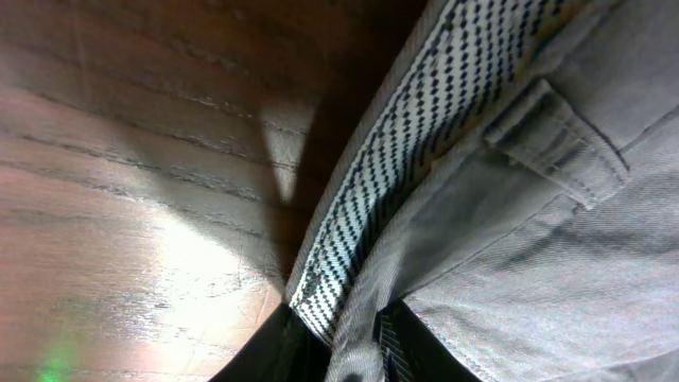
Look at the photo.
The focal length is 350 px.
In this photo, does the patterned inner waistband @ (x=425, y=159) lie less than 15 centimeters from the point the shot was taken from? Reply YES or NO.
YES.
Can you measure the surface at (x=445, y=181) to the surface at (x=306, y=173)? Measure in centimeters. A rough figure will do.
3
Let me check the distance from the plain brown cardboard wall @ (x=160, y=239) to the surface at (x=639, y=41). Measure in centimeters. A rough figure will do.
No plain brown cardboard wall in view.
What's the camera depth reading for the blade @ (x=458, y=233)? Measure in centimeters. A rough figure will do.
Not found.
